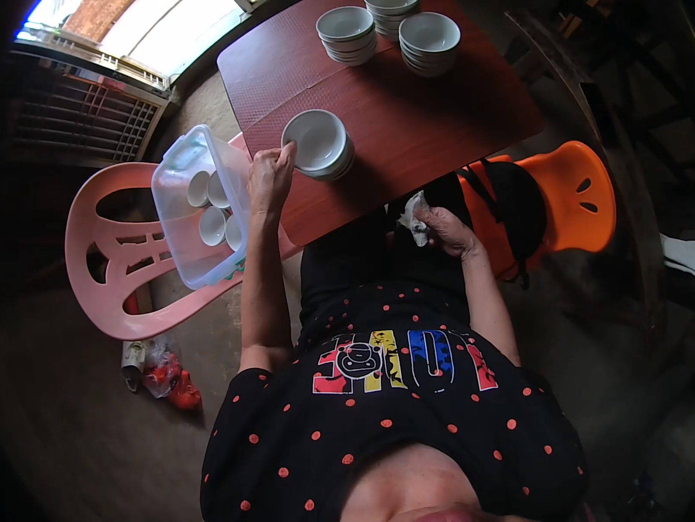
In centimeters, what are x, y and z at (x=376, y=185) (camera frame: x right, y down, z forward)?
(5.3, -13.9, 47.6)

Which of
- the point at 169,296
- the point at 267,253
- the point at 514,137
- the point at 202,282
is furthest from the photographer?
the point at 169,296

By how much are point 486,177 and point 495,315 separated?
432mm

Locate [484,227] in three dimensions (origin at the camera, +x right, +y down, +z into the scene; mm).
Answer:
(383, -93, 674)

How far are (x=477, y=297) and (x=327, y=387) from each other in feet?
0.978

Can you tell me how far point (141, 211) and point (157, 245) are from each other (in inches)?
35.55

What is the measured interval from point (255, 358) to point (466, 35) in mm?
706

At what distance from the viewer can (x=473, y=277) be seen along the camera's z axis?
422mm

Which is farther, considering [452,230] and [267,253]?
[452,230]

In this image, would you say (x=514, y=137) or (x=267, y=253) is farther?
(x=514, y=137)

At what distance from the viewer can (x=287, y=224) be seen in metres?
0.517

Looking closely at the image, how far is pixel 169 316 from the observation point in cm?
47.9

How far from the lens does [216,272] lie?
0.512 meters

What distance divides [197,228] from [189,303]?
193 mm

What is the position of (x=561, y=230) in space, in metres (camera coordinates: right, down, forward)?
(0.583, -0.081, 0.553)

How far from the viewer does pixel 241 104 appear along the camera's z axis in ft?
1.635

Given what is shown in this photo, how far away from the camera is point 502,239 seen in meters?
0.659

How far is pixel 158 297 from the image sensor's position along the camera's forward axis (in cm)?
123.6

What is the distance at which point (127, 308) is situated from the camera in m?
1.059

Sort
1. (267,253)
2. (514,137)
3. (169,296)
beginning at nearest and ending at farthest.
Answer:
(267,253), (514,137), (169,296)

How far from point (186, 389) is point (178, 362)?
0.169 metres

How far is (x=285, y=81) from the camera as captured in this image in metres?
0.471

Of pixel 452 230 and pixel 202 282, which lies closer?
pixel 452 230
